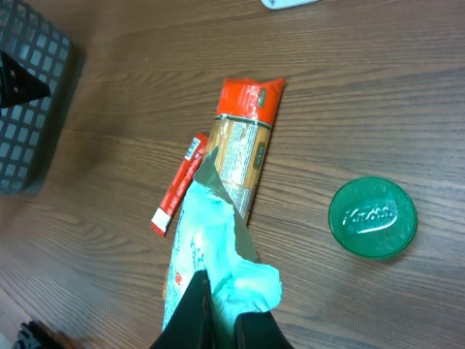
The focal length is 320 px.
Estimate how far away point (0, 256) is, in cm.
67.6
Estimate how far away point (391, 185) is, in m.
0.242
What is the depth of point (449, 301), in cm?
27.4
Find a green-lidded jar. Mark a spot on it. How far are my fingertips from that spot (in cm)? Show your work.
Where the fingertips would meet: pixel (227, 288), depth ≈ 9.5 cm
Green-lidded jar: pixel (373, 218), depth ≈ 24.4 cm
Forward = object depth − fingertip depth = 24.4 − 9.5 = 14.9 cm
Right of the fingertips ≈ 11.4 cm
Down from the fingertips ≈ 0.1 cm
Total distance = √(forward² + right² + down²) = √(14.9² + 11.4² + 0.1²) = 18.8 cm
